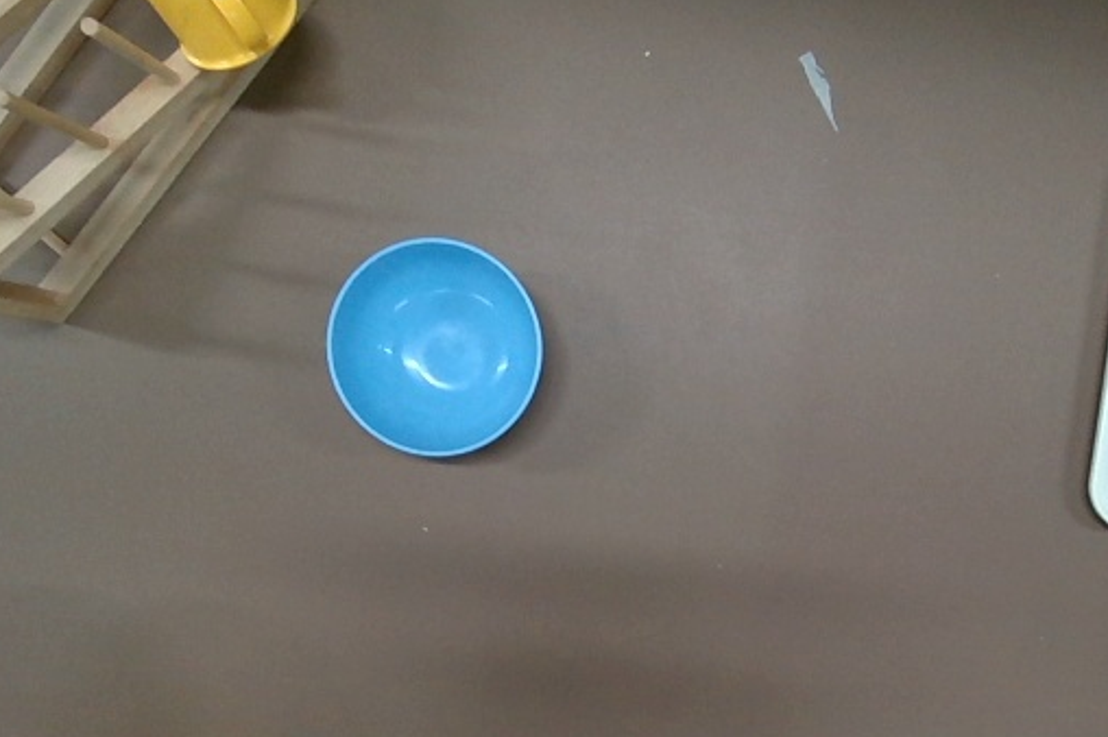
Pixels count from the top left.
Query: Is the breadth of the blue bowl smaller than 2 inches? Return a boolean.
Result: False
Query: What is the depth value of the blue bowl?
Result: 22.0 inches
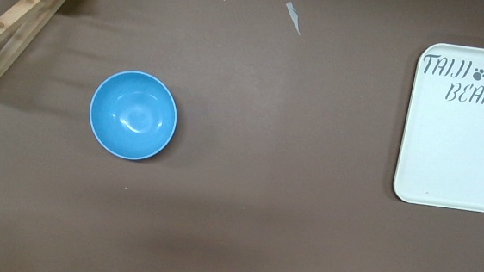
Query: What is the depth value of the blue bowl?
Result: 21.6 inches
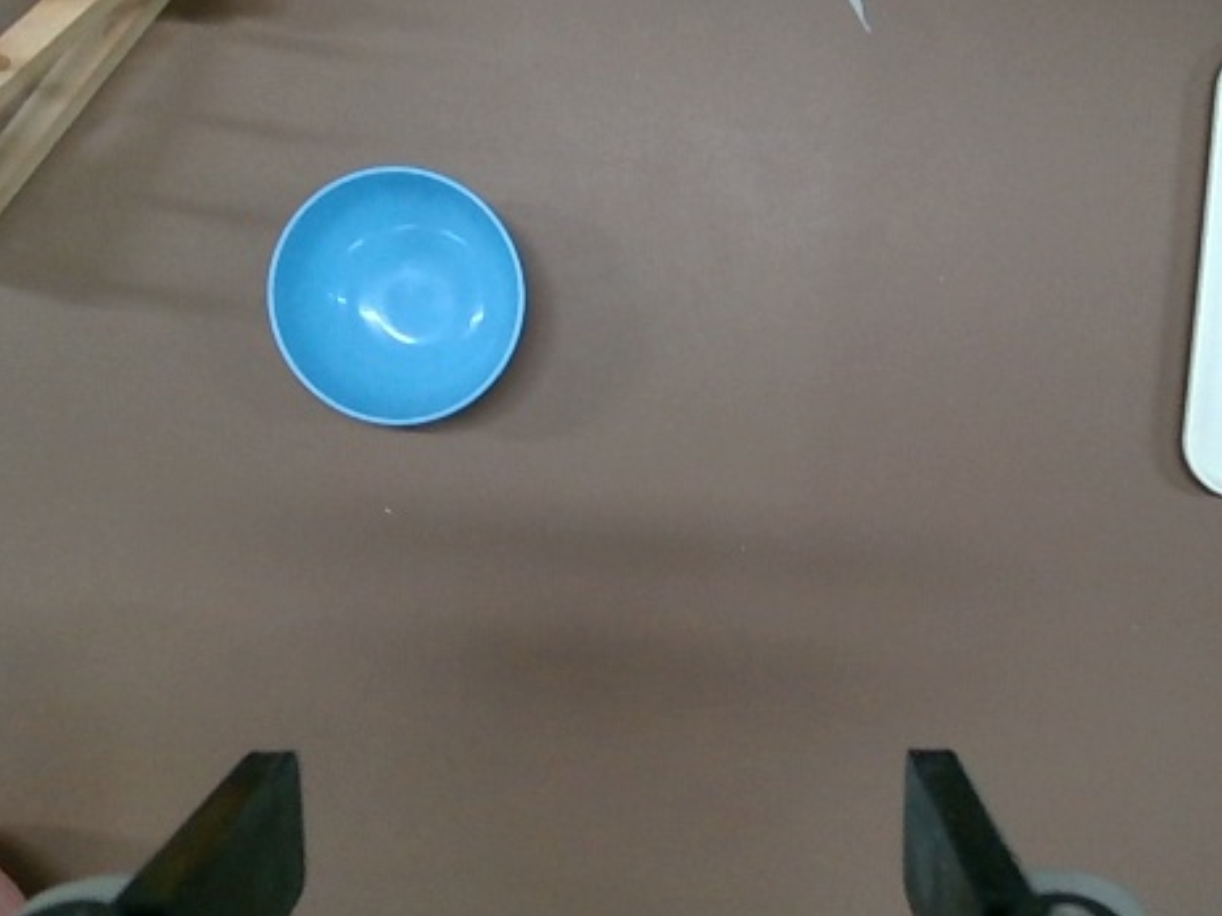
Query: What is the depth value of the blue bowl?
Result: 22.4 inches
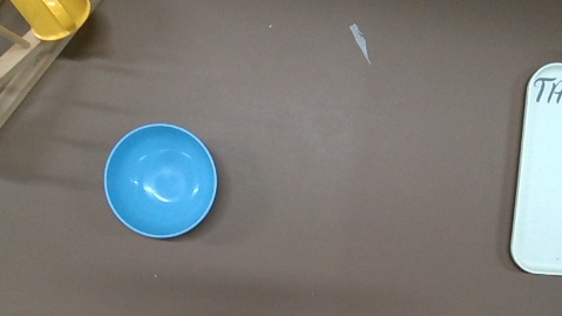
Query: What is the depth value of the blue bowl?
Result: 22.6 inches
